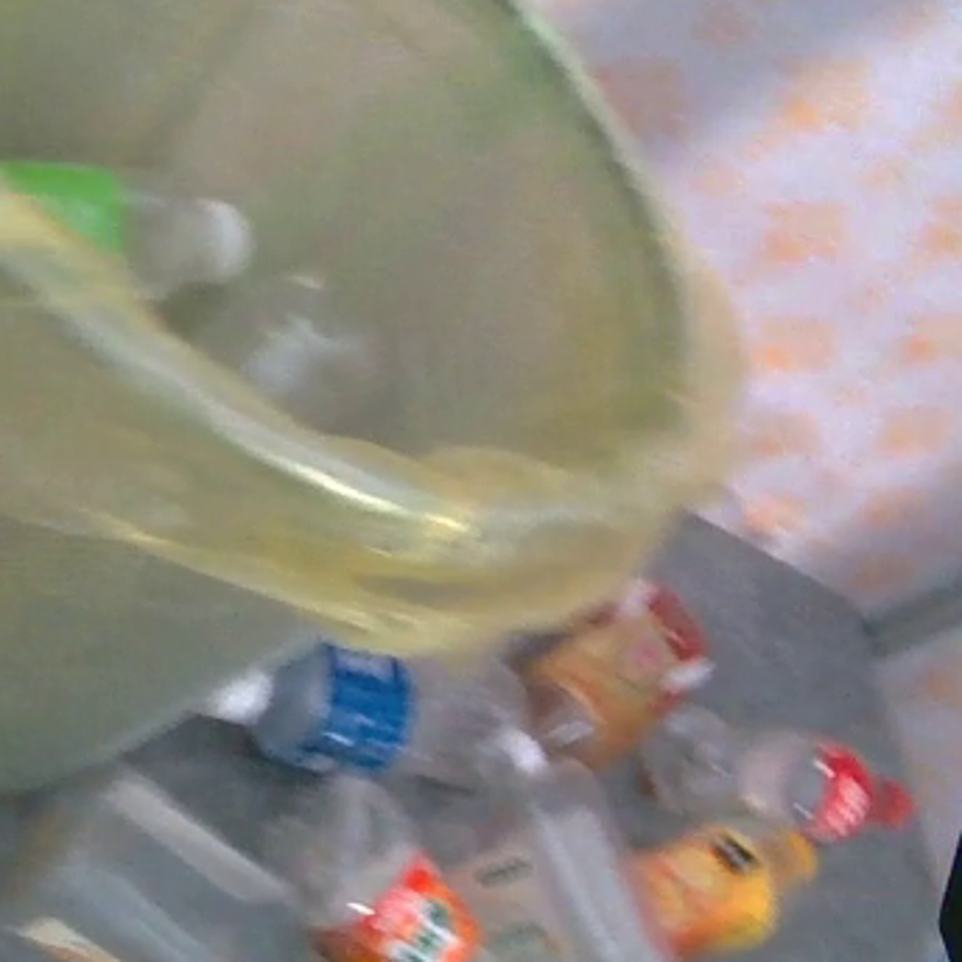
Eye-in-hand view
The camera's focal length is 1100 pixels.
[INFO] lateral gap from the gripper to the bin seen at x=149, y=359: Left 0.042 metres.
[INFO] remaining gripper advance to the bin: 0.102 metres.
